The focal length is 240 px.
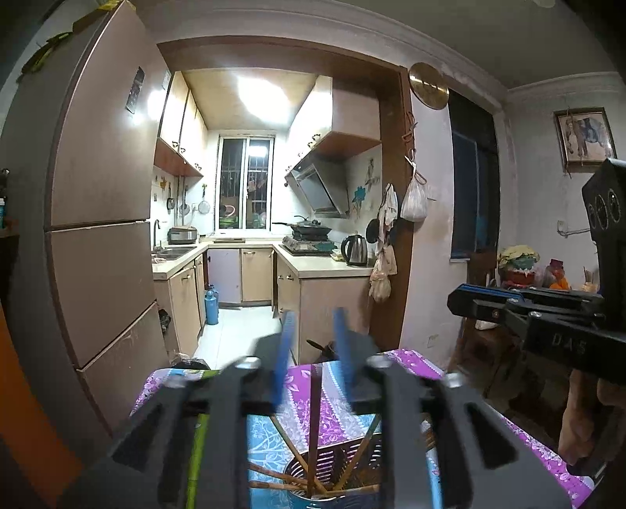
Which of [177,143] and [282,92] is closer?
[177,143]

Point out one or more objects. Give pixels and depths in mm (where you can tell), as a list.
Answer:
- counter (332,266): 1582 mm
- barred window (245,182)
- perforated metal utensil holder (333,466)
- tall brown refrigerator (102,219)

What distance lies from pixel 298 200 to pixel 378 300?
6.976ft

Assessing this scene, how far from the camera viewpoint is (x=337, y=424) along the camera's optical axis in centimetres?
38.7

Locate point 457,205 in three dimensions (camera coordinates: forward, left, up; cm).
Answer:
(142.5, -99.3, 37.1)

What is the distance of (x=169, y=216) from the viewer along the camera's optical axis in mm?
2492

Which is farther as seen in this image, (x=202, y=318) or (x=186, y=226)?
(x=186, y=226)

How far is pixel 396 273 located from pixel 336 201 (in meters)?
0.926

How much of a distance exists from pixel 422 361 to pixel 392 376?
0.664m

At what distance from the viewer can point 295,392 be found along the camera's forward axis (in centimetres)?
48.4

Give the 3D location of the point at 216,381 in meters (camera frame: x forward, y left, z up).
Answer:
(0.066, 0.032, -0.040)

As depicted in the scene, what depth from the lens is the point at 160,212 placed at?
219.7 centimetres

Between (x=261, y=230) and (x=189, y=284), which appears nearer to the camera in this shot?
(x=189, y=284)

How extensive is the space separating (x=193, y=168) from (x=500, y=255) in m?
3.107

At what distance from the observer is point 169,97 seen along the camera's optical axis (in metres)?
1.190

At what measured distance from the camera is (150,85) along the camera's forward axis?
0.564 meters

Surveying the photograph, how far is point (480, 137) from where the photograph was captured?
147.1 cm

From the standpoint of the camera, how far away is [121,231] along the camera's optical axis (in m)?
0.590
